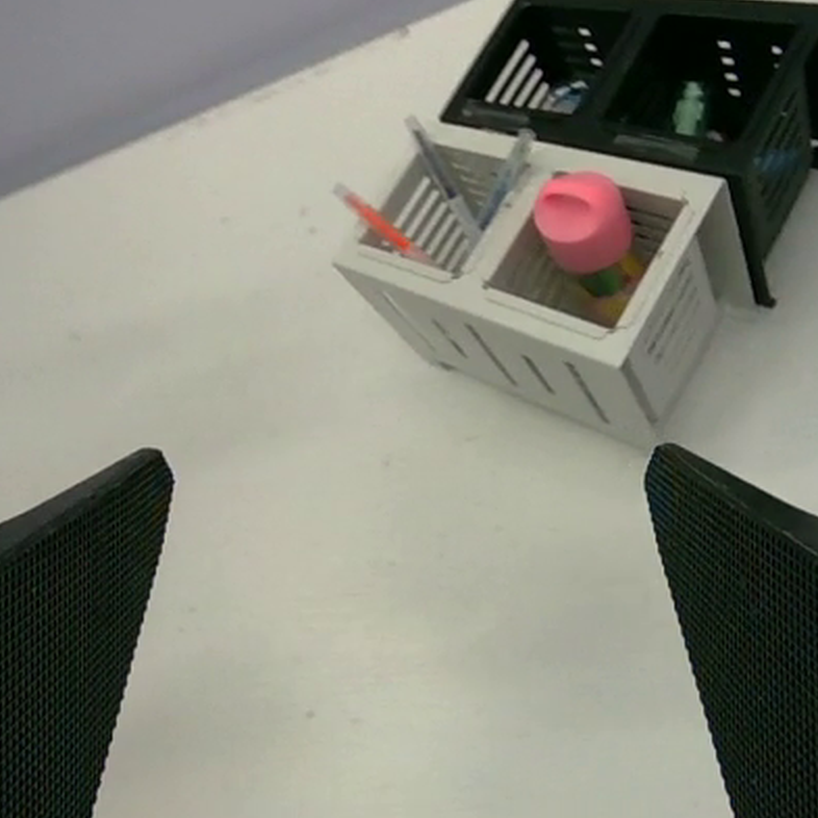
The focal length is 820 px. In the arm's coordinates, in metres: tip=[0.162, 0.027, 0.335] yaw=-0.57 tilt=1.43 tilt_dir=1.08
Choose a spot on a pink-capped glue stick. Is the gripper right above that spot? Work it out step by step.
Pink-capped glue stick: at (579, 213)
Spot straight below the gripper: (722, 684)
Gap right in the image ≈ -0.006 m
Gap up in the image ≈ 0.187 m
Image right, in the arm's axes = (cos(yaw), sin(yaw)) = (cos(-0.57), sin(-0.57)) = (0.842, -0.540)
Image up, in the arm's axes = (-sin(yaw), cos(yaw)) = (0.540, 0.842)
Move = gap right × image right + gap up × image up = -0.006 × (0.842, -0.540) + 0.187 × (0.540, 0.842) = (0.096, 0.161) m
New position = tip + move = (0.162, 0.027) + (0.096, 0.161) = (0.258, 0.188) m
Distance to move = √(0.096² + 0.161²) = 0.187 m
Lined up (within 0.02 m)? 0.187 ≥ 0.02, so no
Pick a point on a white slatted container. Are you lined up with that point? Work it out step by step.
White slatted container: at (496, 317)
Spot straight below the gripper: (722, 684)
Gap right in the image ≈ -0.058 m
Gap up in the image ≈ 0.157 m
Image right, in the arm's axes = (cos(yaw), sin(yaw)) = (cos(-0.57), sin(-0.57)) = (0.842, -0.540)
Image up, in the arm's axes = (-sin(yaw), cos(yaw)) = (0.540, 0.842)
Move = gap right × image right + gap up × image up = -0.058 × (0.842, -0.540) + 0.157 × (0.540, 0.842) = (0.036, 0.164) m
New position = tip + move = (0.162, 0.027) + (0.036, 0.164) = (0.198, 0.191) m
Distance to move = √(0.036² + 0.164²) = 0.168 m
Lined up (within 0.02 m)? 0.168 ≥ 0.02, so no
